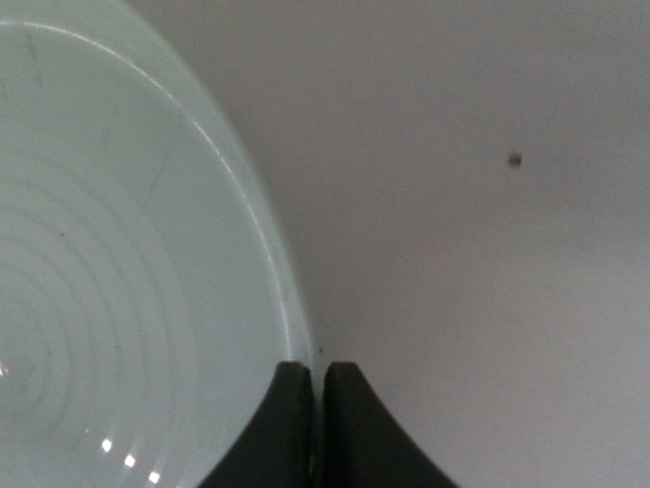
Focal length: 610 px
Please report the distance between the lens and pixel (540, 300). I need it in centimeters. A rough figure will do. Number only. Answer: 16
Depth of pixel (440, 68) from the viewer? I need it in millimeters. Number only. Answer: 164
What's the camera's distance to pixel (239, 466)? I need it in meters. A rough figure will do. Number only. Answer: 0.08
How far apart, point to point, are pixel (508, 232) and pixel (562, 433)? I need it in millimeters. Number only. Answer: 55
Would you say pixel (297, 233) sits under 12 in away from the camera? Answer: Yes
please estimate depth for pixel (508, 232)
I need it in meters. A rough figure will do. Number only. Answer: 0.16
